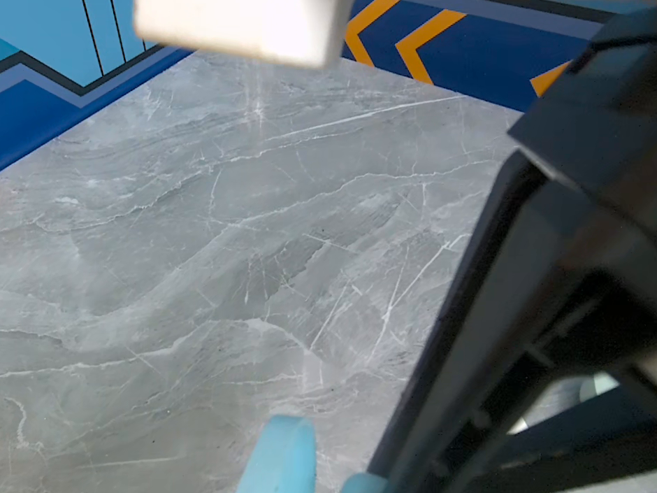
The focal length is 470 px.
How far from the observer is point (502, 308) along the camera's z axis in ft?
0.243

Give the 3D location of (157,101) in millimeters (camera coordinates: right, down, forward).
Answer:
(-207, -162, 551)

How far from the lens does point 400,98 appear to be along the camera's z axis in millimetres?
580

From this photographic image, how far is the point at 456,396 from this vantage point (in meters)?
0.079

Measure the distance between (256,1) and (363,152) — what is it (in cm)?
44.7

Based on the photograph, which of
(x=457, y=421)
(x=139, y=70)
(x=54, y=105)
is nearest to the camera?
(x=457, y=421)

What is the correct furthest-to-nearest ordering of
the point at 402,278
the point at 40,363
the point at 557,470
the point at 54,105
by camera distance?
the point at 54,105, the point at 402,278, the point at 40,363, the point at 557,470

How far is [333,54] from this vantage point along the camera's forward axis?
6.9 cm

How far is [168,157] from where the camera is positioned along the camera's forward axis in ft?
1.569

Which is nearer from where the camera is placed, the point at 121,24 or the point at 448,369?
the point at 448,369

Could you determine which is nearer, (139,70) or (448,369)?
(448,369)

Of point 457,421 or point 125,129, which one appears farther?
point 125,129

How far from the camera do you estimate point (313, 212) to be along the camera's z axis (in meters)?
0.436

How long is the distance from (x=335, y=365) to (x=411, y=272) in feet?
0.346

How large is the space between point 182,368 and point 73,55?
396 millimetres

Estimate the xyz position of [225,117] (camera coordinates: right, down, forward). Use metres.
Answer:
(-0.120, -0.136, 0.536)

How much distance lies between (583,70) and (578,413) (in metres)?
0.067

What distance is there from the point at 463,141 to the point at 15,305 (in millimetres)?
445

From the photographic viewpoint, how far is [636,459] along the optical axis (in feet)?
0.355

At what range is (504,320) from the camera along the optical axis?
7.1 centimetres

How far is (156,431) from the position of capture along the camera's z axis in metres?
0.279

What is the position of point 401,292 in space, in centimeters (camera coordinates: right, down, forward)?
(5.2, 3.5, 38.2)

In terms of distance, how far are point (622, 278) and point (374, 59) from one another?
681 millimetres
